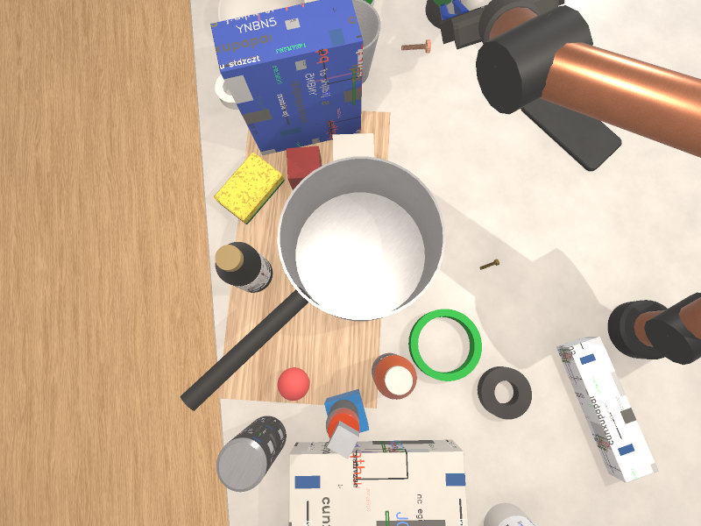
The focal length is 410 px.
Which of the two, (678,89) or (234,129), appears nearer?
(678,89)

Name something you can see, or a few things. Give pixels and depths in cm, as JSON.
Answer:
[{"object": "phone", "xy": [575, 132], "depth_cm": 62.5}, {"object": "can", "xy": [251, 454], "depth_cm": 43.0}, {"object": "cube", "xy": [343, 439], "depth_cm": 40.0}]

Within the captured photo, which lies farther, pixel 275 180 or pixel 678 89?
pixel 275 180

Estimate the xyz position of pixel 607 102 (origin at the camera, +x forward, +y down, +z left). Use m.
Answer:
(0.303, -0.118, -0.189)

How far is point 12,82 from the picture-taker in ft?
5.229

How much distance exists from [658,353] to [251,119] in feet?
2.007

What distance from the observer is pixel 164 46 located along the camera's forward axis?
1615mm

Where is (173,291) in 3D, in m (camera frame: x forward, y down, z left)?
(1.441, 0.100, 0.617)

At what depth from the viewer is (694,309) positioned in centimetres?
44.1

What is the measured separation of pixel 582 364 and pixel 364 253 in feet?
1.056

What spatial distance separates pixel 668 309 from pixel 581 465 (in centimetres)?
23.4

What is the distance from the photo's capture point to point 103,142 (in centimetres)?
154.5

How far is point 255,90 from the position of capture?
477 millimetres

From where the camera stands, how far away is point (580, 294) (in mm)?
590

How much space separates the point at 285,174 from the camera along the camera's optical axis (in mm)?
627

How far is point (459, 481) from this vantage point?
1.611 ft

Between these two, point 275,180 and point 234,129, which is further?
point 234,129

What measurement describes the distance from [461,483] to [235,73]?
0.533m
